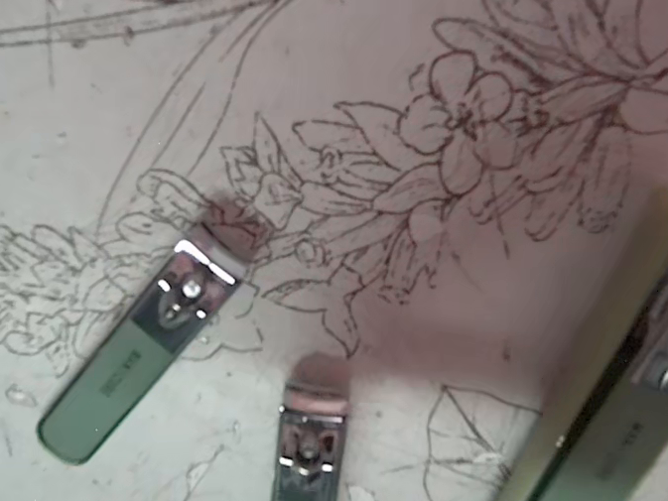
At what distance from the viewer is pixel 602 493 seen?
12.3cm

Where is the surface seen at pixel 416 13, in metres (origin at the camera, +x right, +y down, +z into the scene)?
(0.013, -0.037, 0.107)

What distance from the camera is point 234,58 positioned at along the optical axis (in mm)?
111

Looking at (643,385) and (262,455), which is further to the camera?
(262,455)

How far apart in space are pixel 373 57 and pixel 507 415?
0.225 feet

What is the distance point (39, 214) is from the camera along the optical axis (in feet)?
0.403

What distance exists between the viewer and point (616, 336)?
11.4 centimetres

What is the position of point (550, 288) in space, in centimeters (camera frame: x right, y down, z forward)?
(3.9, 0.6, 12.2)

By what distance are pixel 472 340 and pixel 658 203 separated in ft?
0.130

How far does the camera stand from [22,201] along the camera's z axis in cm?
12.2

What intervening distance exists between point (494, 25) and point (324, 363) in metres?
0.065

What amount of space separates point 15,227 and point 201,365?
4.2 centimetres

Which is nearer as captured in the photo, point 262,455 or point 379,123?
point 379,123

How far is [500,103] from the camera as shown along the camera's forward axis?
11.1 centimetres

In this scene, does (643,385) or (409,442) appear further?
(409,442)

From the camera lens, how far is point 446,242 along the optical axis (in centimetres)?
12.0

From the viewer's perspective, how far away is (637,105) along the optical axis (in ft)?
0.362

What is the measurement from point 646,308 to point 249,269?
0.068 meters

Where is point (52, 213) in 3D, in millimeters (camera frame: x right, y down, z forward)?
(-52, -7, 123)

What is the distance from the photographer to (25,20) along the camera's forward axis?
0.364 feet

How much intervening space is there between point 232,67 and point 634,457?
0.305 feet
